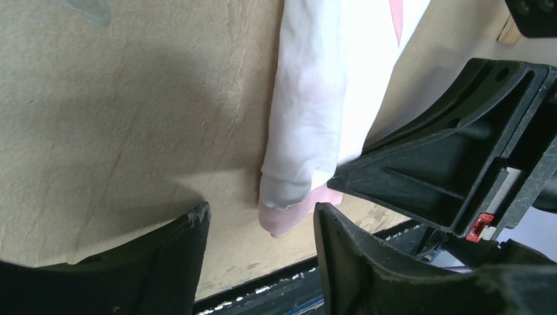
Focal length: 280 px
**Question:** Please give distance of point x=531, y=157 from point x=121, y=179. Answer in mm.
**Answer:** 201mm.

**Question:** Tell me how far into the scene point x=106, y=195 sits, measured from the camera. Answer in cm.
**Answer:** 11.8cm.

